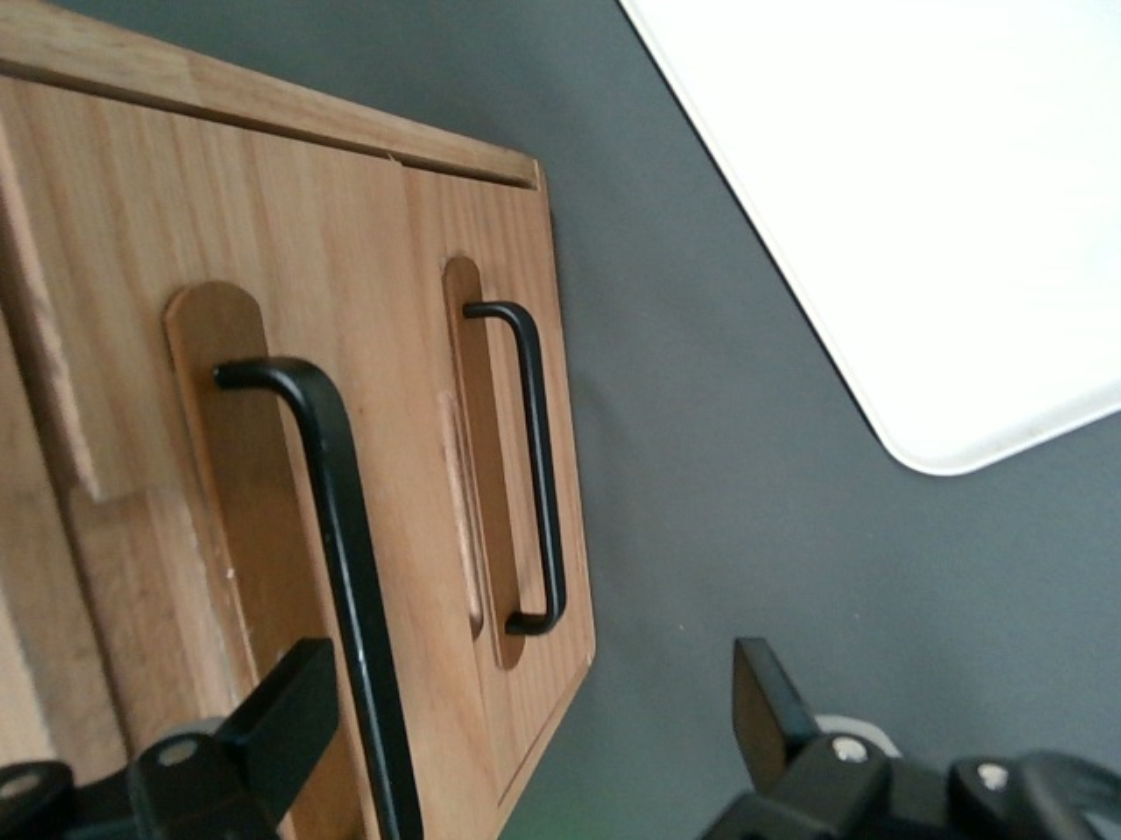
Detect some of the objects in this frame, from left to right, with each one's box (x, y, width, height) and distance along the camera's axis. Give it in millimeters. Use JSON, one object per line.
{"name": "wooden cabinet", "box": [0, 0, 594, 840], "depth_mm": 161}
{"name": "white board", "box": [620, 0, 501, 474], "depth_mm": 348}

